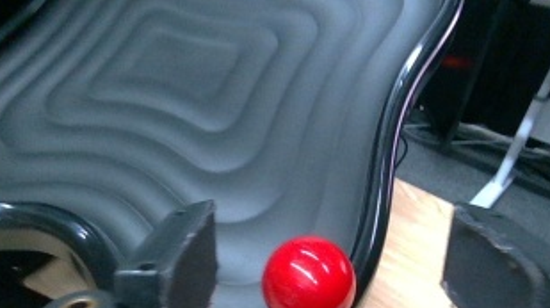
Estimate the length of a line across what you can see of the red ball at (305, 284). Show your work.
Actual span ≈ 2.9 cm
Opposite edges: (262, 284), (355, 284)
Span in pixels = 355 - 262 = 93 px
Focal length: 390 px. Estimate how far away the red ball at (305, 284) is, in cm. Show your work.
Distance = focal length · actual span / span in pixels = 390 · 2.9 / 93 = 12.2 cm
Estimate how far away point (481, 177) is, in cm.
163.0
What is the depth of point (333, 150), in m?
0.180
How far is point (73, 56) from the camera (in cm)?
24.4
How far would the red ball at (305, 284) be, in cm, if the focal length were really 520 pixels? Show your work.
Distance = focal length · actual span / span in pixels = 520 · 2.9 / 93 = 16.2 cm
